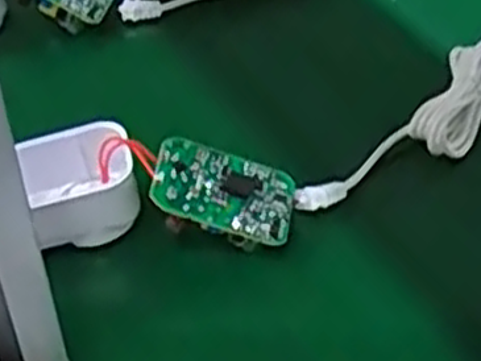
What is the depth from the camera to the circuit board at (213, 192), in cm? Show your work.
Edges: (153, 172), (292, 217)
Physical size across the line of sight ≈ 6.3 cm
Size in pixels = √((292 - 153)² + (217 - 172)²) = 146 px
Focal length ≈ 930 px
Depth = focal length · physical size / size in pixels = 930 · 6.3 / 146 = 40.1 cm
